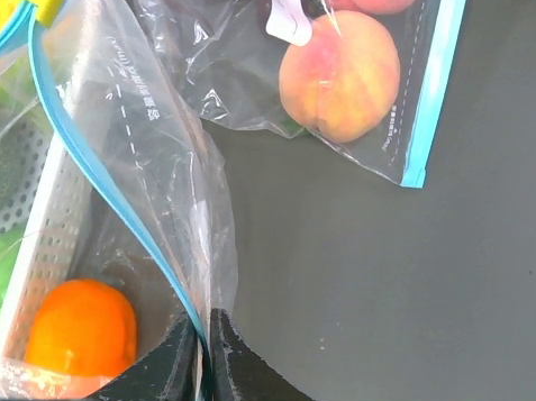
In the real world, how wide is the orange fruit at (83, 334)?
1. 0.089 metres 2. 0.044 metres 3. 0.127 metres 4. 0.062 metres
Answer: 4.
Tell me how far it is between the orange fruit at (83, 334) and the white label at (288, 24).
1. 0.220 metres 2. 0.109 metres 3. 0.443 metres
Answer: 1.
